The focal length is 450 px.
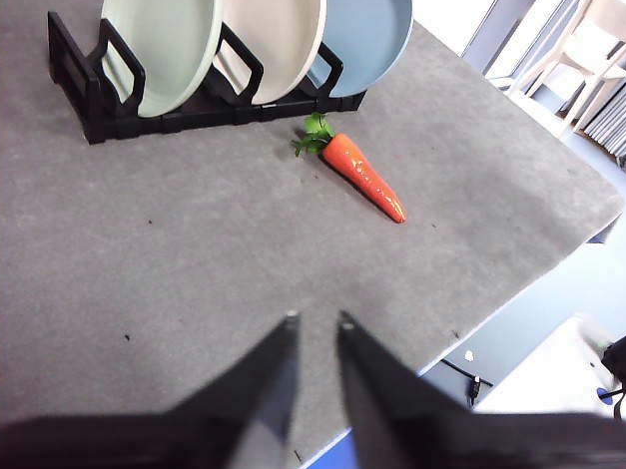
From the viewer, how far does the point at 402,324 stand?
46.3 centimetres

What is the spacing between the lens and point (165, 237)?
42.9 cm

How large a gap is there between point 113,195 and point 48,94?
0.526 ft

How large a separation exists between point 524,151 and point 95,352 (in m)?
0.78

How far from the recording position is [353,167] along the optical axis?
1.838 ft

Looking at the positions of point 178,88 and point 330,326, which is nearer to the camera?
point 330,326

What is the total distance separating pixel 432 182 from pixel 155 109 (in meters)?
0.39

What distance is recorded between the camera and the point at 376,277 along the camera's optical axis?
1.617 ft

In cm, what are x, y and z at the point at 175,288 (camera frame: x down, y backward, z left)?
(4.8, -39.8, 12.0)

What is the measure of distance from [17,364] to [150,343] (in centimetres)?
8.8

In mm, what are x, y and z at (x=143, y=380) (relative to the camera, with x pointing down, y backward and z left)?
(109, -341, 126)

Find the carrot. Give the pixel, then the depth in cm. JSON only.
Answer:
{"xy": [364, 174], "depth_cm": 55.9}

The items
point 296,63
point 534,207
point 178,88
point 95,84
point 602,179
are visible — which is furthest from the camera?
point 602,179

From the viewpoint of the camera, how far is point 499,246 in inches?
24.25

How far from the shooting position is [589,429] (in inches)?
2.13

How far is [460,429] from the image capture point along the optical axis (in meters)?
0.05

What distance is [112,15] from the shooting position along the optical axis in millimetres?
517

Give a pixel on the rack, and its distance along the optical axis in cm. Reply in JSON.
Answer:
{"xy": [82, 85], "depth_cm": 45.7}

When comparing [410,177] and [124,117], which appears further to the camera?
[410,177]
